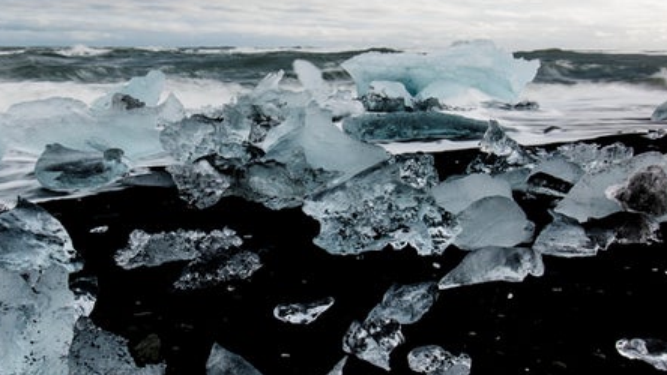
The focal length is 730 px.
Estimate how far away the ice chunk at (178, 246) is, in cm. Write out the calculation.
Edge pixels: (116, 253), (242, 239)
Physical size ≈ 38.2 cm
Size in pixels = sqrt((242 - 116)^2 + (253 - 239)^2) = 127 px
Distance = focal length * physical size / size in pixels = 730 * 38.2 / 127 = 219.6 cm
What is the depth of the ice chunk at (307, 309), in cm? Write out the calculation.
Edge pixels: (272, 312), (334, 302)
Physical size ≈ 15.7 cm
Size in pixels = sqrt((334 - 272)^2 + (312 - 302)^2) = 63 px
Distance = focal length * physical size / size in pixels = 730 * 15.7 / 63 = 181.9 cm
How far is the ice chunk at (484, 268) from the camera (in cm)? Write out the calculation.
Edge pixels: (441, 278), (544, 268)
Physical size ≈ 28.1 cm
Size in pixels = sqrt((544 - 441)^2 + (278 - 268)^2) = 103 px
Distance = focal length * physical size / size in pixels = 730 * 28.1 / 103 = 199.2 cm
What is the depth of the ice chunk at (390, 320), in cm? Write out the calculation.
Edge pixels: (433, 282), (375, 366)
Physical size ≈ 23.3 cm
Size in pixels = sqrt((433 - 375)^2 + (366 - 282)^2) = 102 px
Distance = focal length * physical size / size in pixels = 730 * 23.3 / 102 = 166.8 cm
